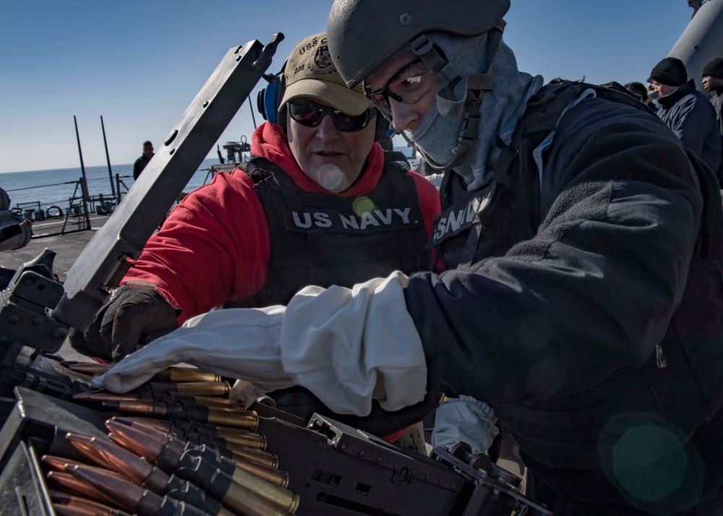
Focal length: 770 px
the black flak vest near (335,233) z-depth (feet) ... 4.4
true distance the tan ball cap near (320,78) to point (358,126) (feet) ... 0.4
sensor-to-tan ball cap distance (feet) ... 4.3
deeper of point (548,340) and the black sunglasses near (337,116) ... black sunglasses near (337,116)
